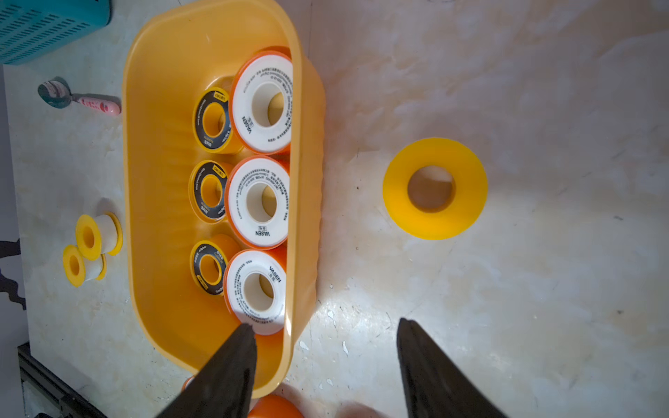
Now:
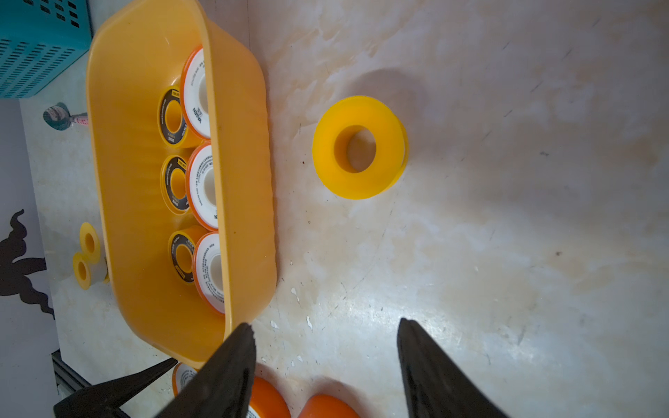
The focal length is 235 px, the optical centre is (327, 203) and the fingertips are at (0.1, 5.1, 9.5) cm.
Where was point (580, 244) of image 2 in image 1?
[643, 306]
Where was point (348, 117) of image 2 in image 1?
[431, 156]
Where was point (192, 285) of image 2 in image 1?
[218, 299]
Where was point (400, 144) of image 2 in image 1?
[484, 193]
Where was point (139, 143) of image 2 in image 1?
[171, 142]
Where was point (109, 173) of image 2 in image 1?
[139, 175]
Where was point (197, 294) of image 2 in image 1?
[225, 309]
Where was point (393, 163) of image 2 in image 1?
[471, 210]
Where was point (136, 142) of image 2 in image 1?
[169, 141]
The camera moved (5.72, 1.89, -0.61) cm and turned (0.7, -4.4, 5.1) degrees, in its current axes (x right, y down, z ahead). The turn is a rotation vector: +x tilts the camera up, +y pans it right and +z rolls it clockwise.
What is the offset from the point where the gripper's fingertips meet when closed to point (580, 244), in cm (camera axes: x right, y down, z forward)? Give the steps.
Match in image 1: (643, 306)
Lens distortion: small
Without the rotation = (643, 306) rotated by (-0.7, 4.4, -5.1) degrees = (711, 289)
Disparity in x = 711 - 580 = 131 px
Pixels from centre = 711 - 327 = 384 px
Depth = (focal length * move right - pixels from centre * move ahead) / disparity = (235 * 5.72 - 384 * (-0.61)) / 131 = (1344.2 - (-234.24)) / 131 = 1578.44 / 131 = 12.0 cm
Right of the camera = (x - centre x) * depth / focal length = (580 - 327) * 12.0 / 235 = 12.9 cm
Down from the camera = (y - centre y) * depth / focal length = (244 - 203) * 12.0 / 235 = 2.1 cm
From the fingertips = (right, down, depth) - fingertips = (12.9, 2.1, 12.0) - (0.1, 5.1, 9.5) = (12.8, -3.0, 2.5) cm
Would closing now pinch that exact spot? no
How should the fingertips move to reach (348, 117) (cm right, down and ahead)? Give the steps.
Match in image 1: (431, 156)
Lens distortion: small
Without the rotation = (431, 156) rotated by (-0.7, 4.4, -5.1) degrees = (448, 147)
Disparity in x = 448 - 348 = 100 px
Pixels from centre = 448 - 327 = 121 px
Depth = (focal length * move right - pixels from centre * move ahead) / disparity = (235 * 5.72 - 121 * (-0.61)) / 100 = (1344.2 - (-73.81)) / 100 = 1418.01 / 100 = 14.2 cm
Right of the camera: about 1.2 cm
Down from the camera: about -4.8 cm
From the fingertips = (right, down, depth) - fingertips = (1.2, -4.8, 14.2) - (0.1, 5.1, 9.5) = (1.1, -9.9, 4.7) cm
Would closing now pinch that exact spot? no
